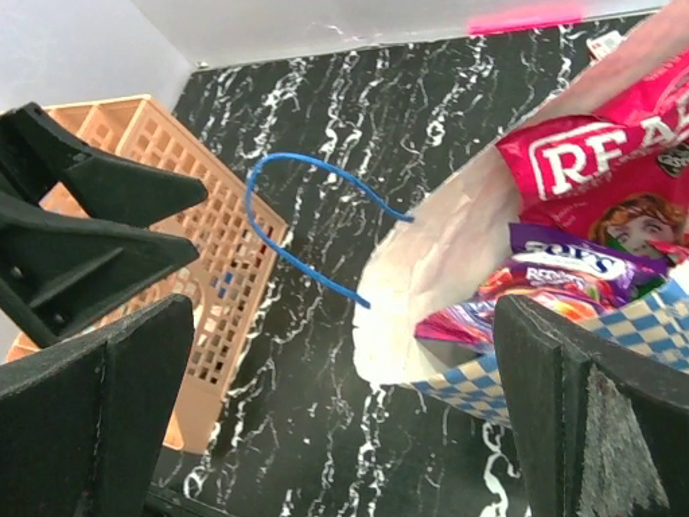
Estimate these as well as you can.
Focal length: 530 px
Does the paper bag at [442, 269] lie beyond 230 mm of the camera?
Yes.
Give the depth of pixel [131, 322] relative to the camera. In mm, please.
122 mm.
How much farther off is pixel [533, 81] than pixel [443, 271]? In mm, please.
241 mm.
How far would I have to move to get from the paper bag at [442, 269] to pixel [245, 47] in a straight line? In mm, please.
731 mm.
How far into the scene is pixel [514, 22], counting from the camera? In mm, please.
730 mm.
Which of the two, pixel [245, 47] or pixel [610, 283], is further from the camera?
Pixel [245, 47].
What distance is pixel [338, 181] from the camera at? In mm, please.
748 mm.
